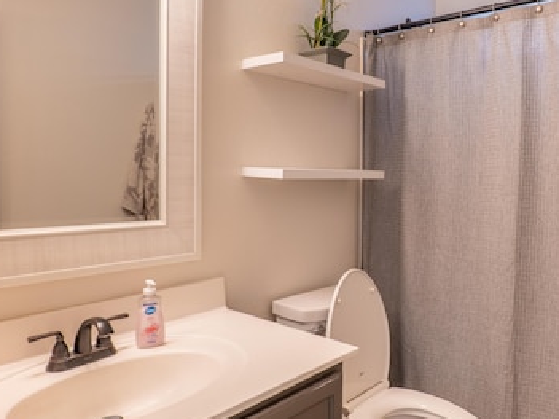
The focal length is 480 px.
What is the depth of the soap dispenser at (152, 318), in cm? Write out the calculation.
Edges: (150, 278), (150, 348)
Real span ~ 17.8 cm
Span in pixels = 348 - 278 = 70 px
Distance = focal length * real span / span in pixels = 480 * 17.8 / 70 = 122.1 cm
